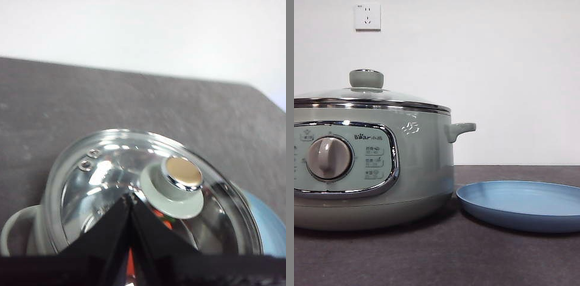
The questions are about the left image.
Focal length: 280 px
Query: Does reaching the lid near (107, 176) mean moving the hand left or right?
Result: Left.
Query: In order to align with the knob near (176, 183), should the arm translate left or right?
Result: Right.
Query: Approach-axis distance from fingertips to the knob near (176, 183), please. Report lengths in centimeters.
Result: 10.9 cm.
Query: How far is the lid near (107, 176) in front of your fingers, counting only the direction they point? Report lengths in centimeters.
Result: 20.6 cm.
